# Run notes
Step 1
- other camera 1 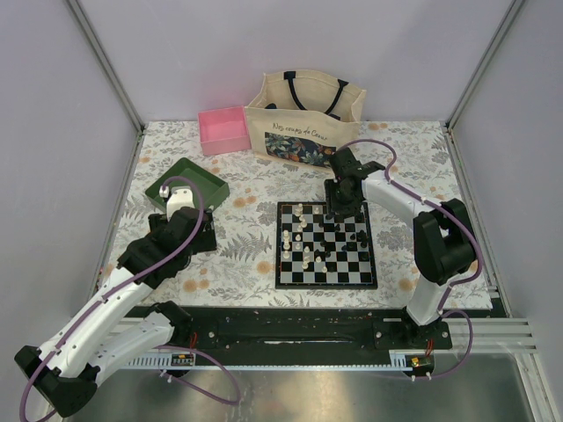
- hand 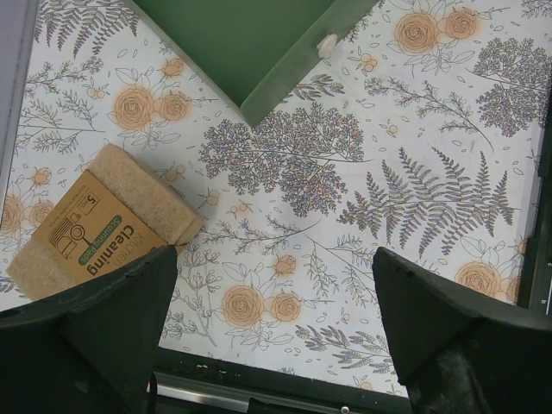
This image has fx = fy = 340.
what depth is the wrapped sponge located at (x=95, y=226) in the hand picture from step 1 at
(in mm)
273

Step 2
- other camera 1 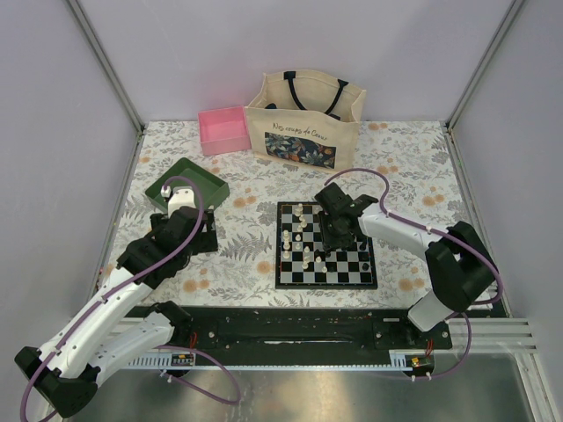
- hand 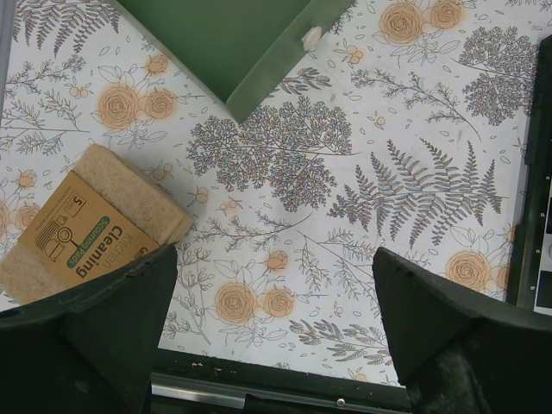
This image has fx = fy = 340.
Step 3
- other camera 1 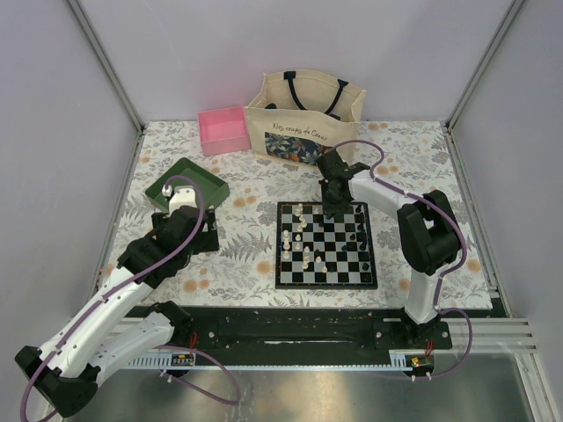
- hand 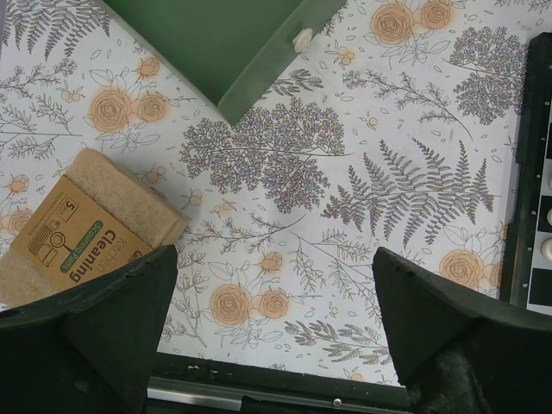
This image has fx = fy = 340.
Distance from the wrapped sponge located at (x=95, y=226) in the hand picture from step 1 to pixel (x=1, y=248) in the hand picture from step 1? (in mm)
147

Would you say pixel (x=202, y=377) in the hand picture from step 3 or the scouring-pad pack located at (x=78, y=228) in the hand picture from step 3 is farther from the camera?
pixel (x=202, y=377) in the hand picture from step 3

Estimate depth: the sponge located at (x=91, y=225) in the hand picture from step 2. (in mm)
268

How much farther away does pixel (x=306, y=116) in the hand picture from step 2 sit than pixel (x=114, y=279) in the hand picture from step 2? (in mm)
214

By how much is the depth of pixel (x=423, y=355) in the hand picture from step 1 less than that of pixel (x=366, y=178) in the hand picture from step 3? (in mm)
214

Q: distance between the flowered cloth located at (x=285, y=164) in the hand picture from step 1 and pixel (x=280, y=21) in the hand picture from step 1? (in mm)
137

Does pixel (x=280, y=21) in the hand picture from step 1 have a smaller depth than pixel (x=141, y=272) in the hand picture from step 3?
No.

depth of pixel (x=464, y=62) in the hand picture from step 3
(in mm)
308

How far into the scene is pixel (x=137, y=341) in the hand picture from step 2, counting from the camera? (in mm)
108

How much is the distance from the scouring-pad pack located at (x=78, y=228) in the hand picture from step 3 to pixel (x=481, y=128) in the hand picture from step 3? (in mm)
361

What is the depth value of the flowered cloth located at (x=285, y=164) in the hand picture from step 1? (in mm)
316

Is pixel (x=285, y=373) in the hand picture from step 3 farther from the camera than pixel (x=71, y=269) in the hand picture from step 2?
Yes.

